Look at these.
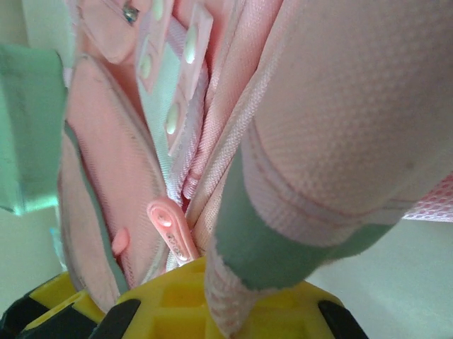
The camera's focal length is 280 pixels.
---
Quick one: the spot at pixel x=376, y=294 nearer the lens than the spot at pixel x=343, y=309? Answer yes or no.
no
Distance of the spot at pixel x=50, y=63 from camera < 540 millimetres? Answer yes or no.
yes
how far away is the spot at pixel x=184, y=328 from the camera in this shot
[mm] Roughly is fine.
60 millimetres
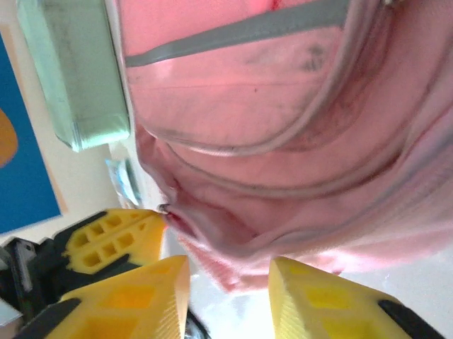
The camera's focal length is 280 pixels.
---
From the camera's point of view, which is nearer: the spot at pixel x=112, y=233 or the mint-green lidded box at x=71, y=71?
the spot at pixel x=112, y=233
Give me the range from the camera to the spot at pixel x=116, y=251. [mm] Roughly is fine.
185 millimetres
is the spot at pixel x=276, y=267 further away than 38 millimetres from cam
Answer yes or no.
yes
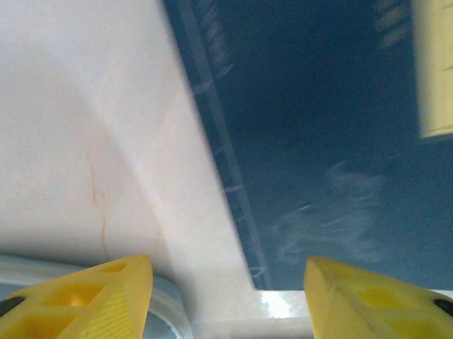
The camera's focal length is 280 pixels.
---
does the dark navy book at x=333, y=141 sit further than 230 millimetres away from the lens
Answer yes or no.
no
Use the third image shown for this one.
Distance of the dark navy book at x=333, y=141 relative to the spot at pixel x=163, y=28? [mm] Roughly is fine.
87 millimetres
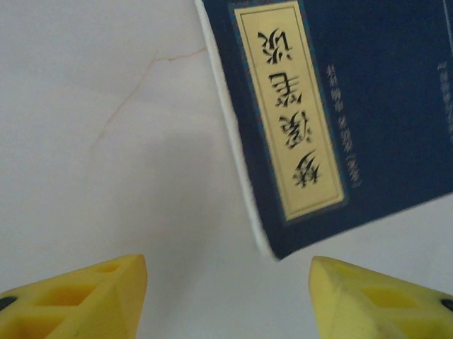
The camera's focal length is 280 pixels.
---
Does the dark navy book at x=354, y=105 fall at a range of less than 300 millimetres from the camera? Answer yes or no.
yes
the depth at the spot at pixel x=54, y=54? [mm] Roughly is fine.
116 millimetres
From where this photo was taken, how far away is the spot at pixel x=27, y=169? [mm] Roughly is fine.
116 millimetres
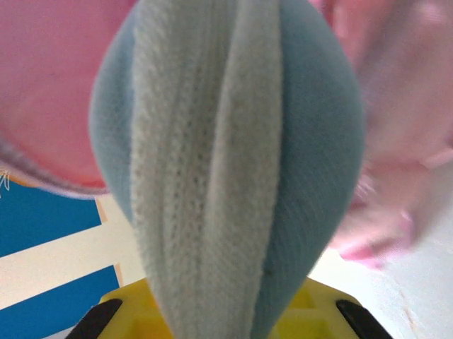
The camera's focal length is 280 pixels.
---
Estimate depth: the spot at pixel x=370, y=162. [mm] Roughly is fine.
202 millimetres
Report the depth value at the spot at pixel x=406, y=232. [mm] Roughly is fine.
192 millimetres
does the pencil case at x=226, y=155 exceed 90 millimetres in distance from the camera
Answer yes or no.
no
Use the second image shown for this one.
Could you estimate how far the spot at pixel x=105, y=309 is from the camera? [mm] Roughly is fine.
60 millimetres
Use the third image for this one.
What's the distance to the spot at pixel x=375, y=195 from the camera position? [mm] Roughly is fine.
117 millimetres
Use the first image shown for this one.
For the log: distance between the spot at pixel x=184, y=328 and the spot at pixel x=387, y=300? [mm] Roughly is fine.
151 millimetres
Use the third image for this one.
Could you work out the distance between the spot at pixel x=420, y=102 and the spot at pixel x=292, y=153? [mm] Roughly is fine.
49 millimetres
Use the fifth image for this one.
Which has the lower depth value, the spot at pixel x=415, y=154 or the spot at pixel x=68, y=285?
the spot at pixel x=415, y=154
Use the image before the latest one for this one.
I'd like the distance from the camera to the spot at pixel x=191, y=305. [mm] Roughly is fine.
130 millimetres
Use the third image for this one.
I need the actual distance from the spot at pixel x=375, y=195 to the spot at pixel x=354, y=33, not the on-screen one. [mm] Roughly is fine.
65 millimetres
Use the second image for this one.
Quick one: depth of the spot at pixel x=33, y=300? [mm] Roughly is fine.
169 millimetres
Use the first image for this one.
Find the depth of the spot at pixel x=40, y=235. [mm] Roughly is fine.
609 millimetres
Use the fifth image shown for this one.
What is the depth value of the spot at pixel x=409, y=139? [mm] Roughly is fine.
176 millimetres
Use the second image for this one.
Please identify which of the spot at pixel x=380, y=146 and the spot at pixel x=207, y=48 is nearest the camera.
the spot at pixel x=380, y=146
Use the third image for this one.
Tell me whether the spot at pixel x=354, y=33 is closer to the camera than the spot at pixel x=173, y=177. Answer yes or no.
yes
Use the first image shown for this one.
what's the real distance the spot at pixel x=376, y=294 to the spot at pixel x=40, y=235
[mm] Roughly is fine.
673 millimetres
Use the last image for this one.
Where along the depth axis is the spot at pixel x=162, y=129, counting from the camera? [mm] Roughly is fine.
55 millimetres
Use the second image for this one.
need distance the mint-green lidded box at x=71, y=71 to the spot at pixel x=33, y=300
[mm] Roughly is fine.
334 millimetres
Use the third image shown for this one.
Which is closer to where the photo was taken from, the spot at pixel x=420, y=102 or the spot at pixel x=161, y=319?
the spot at pixel x=420, y=102
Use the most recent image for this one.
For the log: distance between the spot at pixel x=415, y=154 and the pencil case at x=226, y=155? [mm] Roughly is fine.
171 millimetres
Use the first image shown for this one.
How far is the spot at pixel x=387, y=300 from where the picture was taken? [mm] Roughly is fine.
161 millimetres
